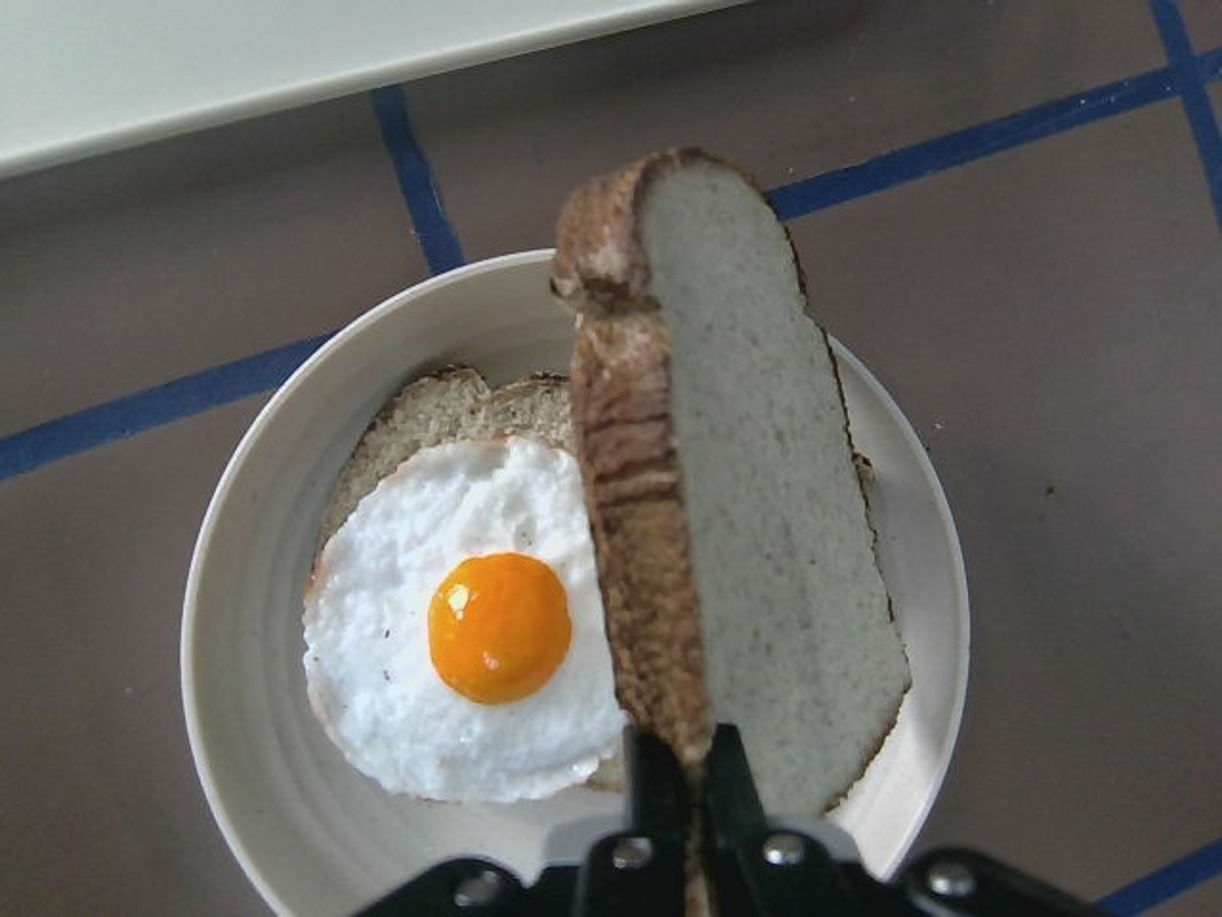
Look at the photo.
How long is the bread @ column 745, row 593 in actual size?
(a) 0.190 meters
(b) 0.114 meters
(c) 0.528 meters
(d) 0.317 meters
b

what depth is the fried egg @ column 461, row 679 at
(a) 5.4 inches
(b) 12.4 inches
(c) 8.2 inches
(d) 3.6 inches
c

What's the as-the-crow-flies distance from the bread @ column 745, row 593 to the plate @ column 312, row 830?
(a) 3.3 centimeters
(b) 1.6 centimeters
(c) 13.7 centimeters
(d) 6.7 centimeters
c

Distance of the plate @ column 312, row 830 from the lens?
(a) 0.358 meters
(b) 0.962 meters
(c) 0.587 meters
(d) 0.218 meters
d

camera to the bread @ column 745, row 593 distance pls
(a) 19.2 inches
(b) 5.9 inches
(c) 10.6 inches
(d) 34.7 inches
b

